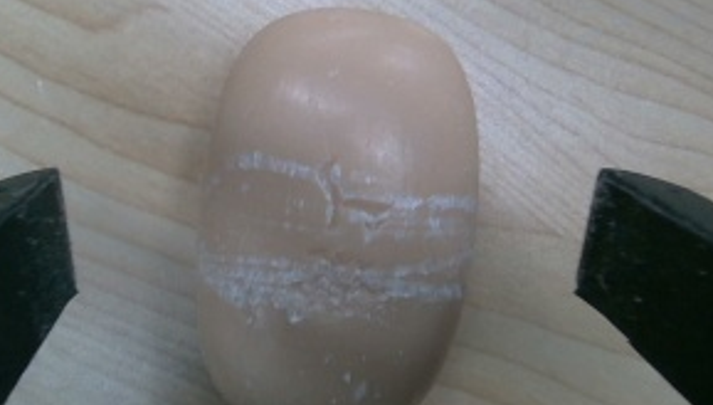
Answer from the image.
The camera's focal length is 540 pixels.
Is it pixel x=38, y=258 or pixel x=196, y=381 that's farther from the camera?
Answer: pixel x=196, y=381
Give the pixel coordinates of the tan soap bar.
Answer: x=339, y=216
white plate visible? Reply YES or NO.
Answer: NO
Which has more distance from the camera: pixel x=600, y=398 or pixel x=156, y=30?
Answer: pixel x=600, y=398
